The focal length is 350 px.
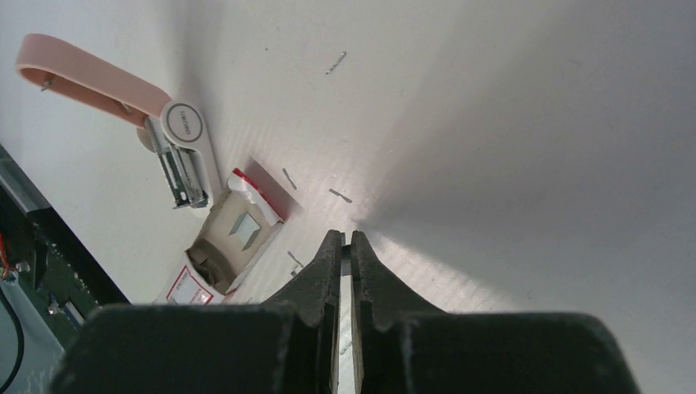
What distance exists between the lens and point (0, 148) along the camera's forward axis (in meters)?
0.371

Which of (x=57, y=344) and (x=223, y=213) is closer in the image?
(x=223, y=213)

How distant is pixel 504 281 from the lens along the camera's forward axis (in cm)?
13.6

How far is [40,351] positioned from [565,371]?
23.06 inches

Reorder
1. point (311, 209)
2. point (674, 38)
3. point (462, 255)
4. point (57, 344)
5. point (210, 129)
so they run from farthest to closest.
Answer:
1. point (57, 344)
2. point (210, 129)
3. point (311, 209)
4. point (462, 255)
5. point (674, 38)

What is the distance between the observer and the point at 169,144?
18.9 cm

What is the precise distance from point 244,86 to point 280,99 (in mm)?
24

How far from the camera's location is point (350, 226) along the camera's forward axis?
0.543ft

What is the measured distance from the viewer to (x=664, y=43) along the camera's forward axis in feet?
0.323

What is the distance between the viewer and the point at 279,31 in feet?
0.528

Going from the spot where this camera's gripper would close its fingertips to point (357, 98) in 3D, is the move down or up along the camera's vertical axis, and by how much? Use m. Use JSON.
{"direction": "up", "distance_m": 0.059}

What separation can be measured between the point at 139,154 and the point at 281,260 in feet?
0.431

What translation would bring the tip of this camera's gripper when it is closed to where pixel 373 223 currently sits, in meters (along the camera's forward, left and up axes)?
(0.010, -0.012, 0.005)

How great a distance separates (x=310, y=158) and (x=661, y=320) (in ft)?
0.473

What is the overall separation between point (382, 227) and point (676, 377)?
11.2 centimetres

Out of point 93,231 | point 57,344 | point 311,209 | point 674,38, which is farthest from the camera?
point 57,344

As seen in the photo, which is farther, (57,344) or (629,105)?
(57,344)

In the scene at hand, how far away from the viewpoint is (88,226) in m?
0.300

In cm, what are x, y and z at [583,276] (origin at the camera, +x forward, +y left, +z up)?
(12.2, -8.1, -2.7)

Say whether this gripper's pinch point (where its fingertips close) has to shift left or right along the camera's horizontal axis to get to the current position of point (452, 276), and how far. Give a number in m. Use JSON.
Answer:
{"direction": "right", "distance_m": 0.044}

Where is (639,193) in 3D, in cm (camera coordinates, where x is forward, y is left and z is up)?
(10.9, -9.0, 0.1)

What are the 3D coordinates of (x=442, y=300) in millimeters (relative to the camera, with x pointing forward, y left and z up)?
(151, -39, -44)

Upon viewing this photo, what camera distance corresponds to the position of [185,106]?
0.620 feet

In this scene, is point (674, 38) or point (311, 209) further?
point (311, 209)

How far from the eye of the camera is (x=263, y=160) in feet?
0.602

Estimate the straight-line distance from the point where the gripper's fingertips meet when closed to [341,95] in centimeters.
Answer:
6.1

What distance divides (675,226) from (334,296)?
0.106 m
